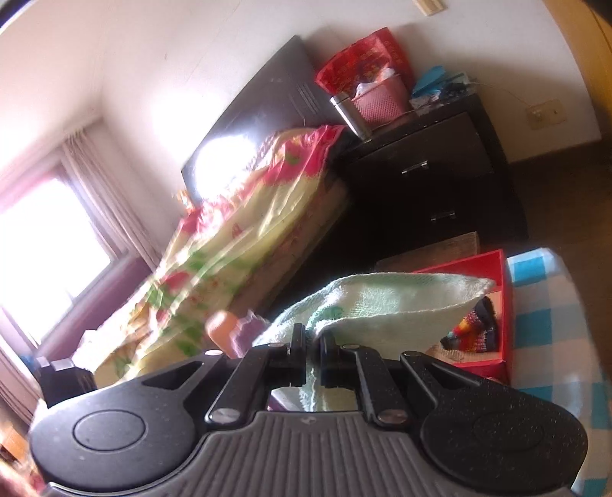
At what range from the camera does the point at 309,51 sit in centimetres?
100.5

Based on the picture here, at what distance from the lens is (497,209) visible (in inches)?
27.40

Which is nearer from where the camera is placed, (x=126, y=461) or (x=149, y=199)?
(x=126, y=461)

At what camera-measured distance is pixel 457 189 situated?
2.399ft

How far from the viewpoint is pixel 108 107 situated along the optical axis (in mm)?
2050

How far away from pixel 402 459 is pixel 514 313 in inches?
14.76

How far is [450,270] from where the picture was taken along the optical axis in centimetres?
39.2

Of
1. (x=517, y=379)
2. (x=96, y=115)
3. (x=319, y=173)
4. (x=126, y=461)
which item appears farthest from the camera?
(x=96, y=115)

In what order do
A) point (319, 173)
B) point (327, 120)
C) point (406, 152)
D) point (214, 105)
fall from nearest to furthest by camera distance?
point (406, 152), point (319, 173), point (327, 120), point (214, 105)

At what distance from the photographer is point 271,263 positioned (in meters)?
0.71

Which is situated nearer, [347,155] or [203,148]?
[347,155]

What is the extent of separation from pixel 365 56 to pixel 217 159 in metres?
1.15

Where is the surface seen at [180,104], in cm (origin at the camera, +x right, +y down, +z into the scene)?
(-88.1, -111.6, 160.7)

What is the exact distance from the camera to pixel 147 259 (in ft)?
8.17

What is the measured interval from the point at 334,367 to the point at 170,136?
91.96 inches

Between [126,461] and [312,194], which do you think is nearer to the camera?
[126,461]

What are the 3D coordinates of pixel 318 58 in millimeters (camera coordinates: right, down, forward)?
(48, -907, 1008)

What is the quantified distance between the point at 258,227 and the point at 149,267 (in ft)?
7.21

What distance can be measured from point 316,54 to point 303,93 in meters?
0.21

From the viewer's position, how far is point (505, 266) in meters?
0.32

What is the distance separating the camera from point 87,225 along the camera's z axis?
221.2cm

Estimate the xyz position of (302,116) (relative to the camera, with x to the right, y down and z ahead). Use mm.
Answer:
(-24, -656, 1127)

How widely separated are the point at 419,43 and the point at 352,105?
1.341 ft
